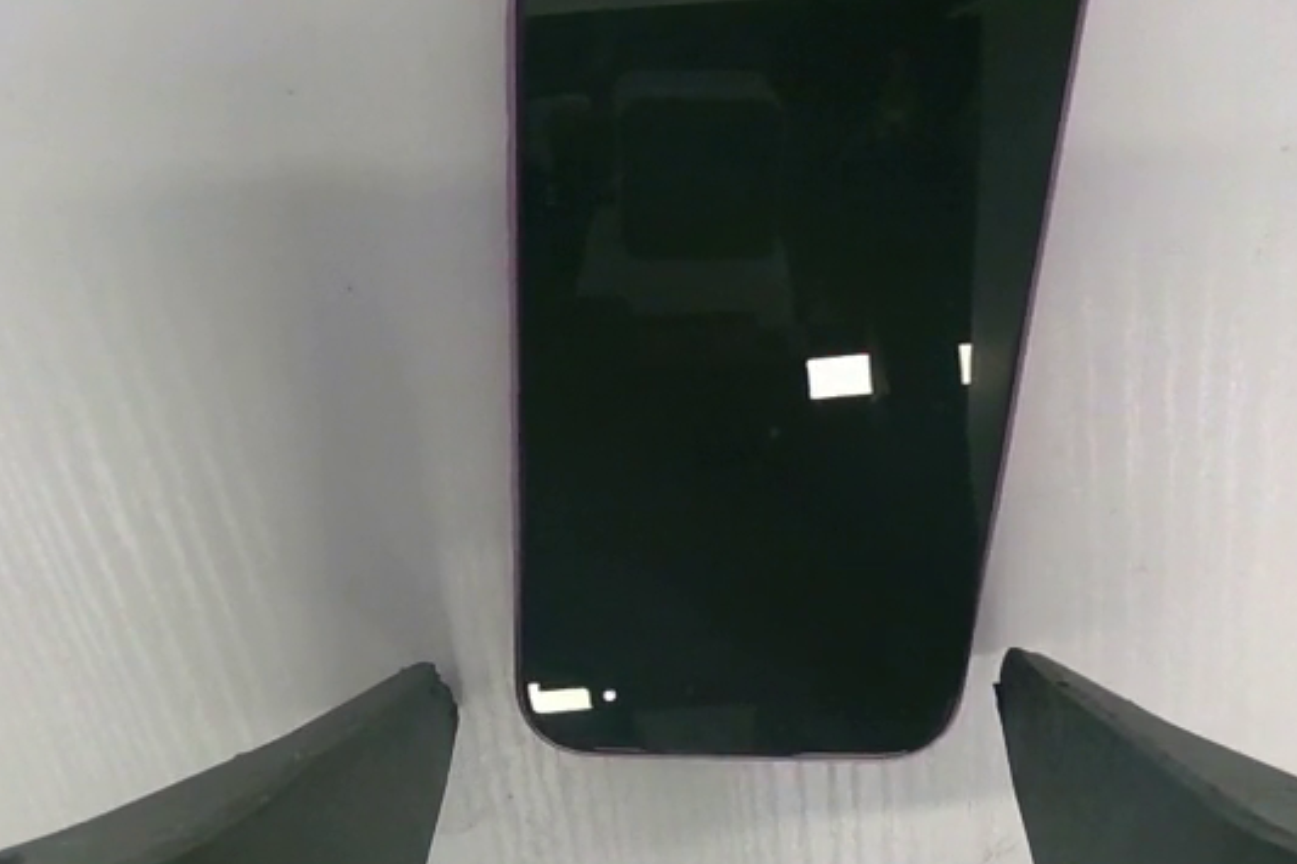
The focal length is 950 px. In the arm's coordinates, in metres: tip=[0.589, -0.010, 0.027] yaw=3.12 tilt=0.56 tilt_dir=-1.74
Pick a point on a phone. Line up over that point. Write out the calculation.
Phone: at (787, 191)
Spot straight below the gripper: (722, 662)
Offset right in the picture ≈ 0.009 m
Offset up in the picture ≈ 0.070 m
Picture right, in the arm's axes = (cos(yaw), sin(yaw)) = (cos(3.12), sin(3.12)) = (-1.000, 0.022)
Picture up, in the arm's axes = (-sin(yaw), cos(yaw)) = (-0.022, -1.000)
Move = offset right · picture right + offset up · picture up = 0.009 · (-1.000, 0.022) + 0.070 · (-0.022, -1.000) = (-0.011, -0.070) m
New position = tip + move = (0.589, -0.010) + (-0.011, -0.070) = (0.578, -0.080) m
Distance to move = √((-0.011)² + (-0.070)²) = 0.071 m
Lined up before the move (within 0.02 m)? 0.071 ≥ 0.02, so no
